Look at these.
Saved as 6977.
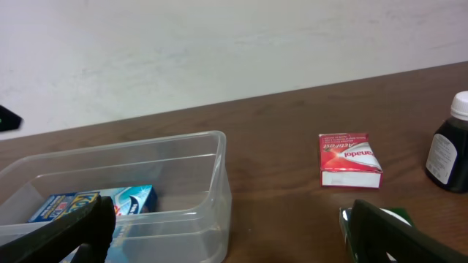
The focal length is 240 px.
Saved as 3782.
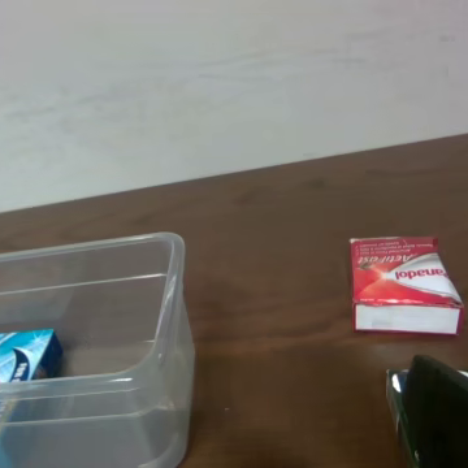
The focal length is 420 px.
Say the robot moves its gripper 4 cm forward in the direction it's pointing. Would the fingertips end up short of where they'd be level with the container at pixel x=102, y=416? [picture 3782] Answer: yes
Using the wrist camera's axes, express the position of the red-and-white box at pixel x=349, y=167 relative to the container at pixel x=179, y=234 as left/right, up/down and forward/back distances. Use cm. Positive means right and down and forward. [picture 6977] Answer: +19.3, -4.7, +8.4
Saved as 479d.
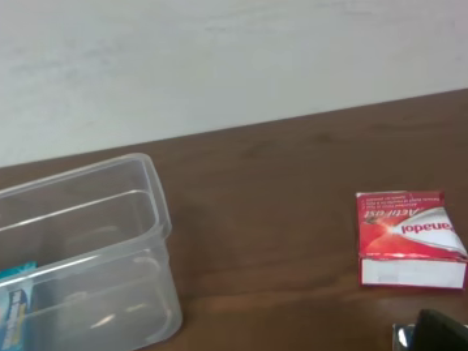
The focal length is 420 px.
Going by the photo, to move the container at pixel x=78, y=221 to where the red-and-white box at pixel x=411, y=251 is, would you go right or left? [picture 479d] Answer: right
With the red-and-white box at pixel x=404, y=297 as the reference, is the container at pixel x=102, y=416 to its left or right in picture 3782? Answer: left
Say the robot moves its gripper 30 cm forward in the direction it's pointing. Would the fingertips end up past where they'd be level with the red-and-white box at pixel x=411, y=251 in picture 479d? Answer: yes
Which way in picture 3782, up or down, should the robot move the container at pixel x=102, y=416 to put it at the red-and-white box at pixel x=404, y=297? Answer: up
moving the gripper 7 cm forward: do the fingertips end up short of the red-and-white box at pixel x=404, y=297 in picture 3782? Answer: yes
